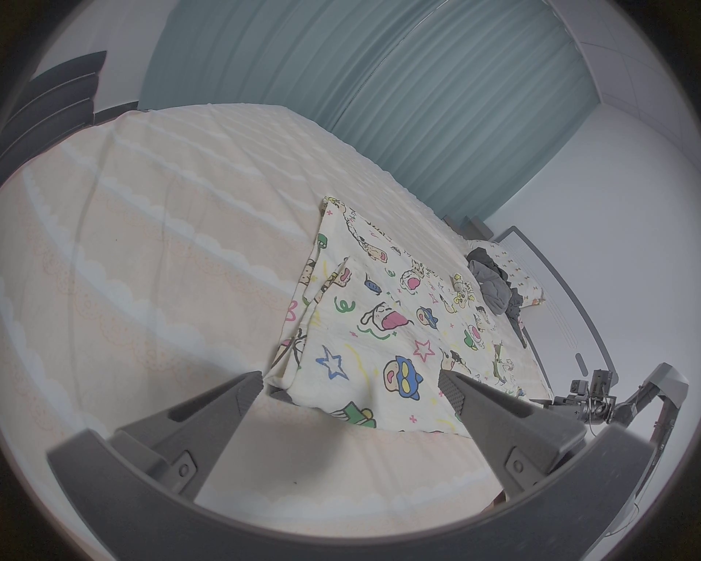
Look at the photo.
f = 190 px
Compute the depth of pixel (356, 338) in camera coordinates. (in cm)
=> Roughly 15.3 cm.
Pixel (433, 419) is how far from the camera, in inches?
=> Roughly 5.9 in.
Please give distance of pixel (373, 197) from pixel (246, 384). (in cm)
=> Roughly 53.7 cm.
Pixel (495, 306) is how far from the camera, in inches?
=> Roughly 24.4 in.
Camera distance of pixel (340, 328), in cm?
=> Roughly 15.3 cm.
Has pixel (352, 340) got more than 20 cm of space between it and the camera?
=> Nope.
